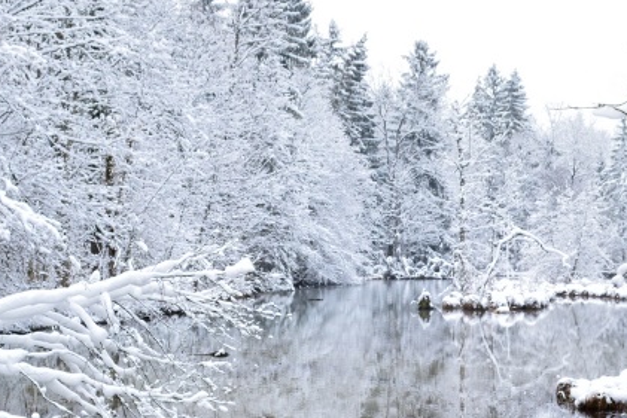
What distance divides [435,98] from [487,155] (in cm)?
635

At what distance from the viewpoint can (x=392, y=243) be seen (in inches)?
2017

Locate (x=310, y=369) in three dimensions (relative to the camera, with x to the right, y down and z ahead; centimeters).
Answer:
(-6, 313, 1653)

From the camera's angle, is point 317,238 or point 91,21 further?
point 317,238

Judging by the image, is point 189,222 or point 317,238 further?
point 317,238

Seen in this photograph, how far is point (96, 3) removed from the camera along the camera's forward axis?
15.4 meters

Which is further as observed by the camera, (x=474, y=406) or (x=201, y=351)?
(x=201, y=351)

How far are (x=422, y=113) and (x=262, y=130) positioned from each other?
2492cm

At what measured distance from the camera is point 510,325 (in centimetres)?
2606

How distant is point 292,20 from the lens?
4500 cm

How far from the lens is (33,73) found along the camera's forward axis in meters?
14.4

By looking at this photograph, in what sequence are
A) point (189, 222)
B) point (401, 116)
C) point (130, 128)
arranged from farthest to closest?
point (401, 116) > point (189, 222) > point (130, 128)

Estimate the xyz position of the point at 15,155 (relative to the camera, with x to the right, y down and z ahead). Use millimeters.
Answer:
(-4591, -816, 13337)

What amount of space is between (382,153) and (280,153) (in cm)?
2048

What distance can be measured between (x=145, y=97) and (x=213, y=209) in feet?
22.0

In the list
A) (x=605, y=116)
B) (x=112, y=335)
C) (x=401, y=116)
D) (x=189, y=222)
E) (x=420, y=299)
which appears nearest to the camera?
(x=605, y=116)

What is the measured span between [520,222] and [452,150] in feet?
30.0

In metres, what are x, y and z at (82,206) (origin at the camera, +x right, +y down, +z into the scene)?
(-3.87, -0.04, 14.48)

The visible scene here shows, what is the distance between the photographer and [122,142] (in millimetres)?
16304

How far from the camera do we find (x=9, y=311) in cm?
766

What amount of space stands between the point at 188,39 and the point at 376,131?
27.8m

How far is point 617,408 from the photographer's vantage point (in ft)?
43.7

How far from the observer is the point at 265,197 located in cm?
2839
